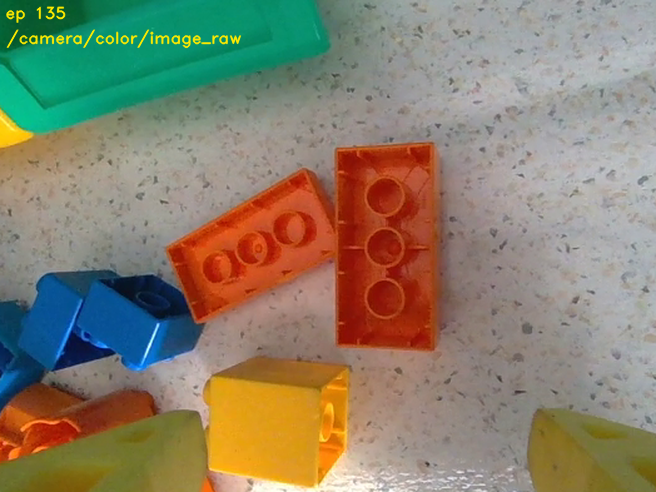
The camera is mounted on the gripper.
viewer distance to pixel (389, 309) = 15.5 centimeters
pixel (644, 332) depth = 14.7 centimeters
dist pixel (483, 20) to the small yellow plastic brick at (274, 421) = 14.9 centimeters
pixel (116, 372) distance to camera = 21.3 centimeters
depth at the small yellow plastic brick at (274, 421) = 15.3 centimeters
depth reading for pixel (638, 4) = 14.8 centimeters
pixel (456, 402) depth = 16.6 centimeters
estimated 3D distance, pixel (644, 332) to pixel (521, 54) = 9.9 centimeters
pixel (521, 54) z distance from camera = 16.0 centimeters
